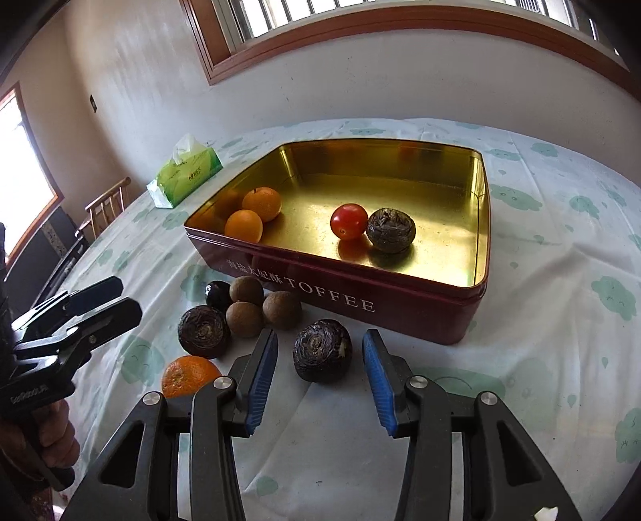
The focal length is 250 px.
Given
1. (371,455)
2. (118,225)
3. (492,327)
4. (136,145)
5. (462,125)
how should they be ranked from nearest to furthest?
1. (371,455)
2. (492,327)
3. (462,125)
4. (118,225)
5. (136,145)

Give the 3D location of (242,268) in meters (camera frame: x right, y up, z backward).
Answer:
(-0.059, 0.003, -0.184)

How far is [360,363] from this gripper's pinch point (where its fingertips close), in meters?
0.027

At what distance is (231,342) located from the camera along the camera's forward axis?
0.160 metres

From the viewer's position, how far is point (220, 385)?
0.074 metres

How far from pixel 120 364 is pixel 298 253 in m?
0.203

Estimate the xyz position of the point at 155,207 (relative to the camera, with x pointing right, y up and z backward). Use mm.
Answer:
(-340, 134, -415)

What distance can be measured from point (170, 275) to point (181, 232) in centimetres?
9.0

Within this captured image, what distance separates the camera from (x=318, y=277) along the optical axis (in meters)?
0.137

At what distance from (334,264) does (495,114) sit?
0.588 m

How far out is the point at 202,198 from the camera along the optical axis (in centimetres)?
35.7

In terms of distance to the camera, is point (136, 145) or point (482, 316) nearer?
point (482, 316)

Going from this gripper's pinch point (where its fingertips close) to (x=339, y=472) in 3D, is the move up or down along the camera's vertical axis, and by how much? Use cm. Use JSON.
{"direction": "down", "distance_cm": 6.3}

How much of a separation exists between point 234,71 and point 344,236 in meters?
0.820

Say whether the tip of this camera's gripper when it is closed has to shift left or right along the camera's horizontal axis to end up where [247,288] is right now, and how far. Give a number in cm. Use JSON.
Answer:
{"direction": "left", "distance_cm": 5.1}

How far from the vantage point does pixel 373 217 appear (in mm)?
179

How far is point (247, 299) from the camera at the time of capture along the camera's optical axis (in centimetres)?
16.5

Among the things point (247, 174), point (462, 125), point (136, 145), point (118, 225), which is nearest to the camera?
point (247, 174)

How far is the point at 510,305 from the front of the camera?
0.127 m

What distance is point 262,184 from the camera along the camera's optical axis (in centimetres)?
27.5

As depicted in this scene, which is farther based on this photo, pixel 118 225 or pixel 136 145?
pixel 136 145

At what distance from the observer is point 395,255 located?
7.12 inches

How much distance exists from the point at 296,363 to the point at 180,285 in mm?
162

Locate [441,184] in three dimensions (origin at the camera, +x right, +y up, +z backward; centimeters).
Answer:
(12.9, 9.3, -22.6)

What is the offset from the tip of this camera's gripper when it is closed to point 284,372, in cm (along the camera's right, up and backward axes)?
(-2.2, -2.3, -0.9)

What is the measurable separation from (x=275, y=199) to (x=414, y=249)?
0.142 metres
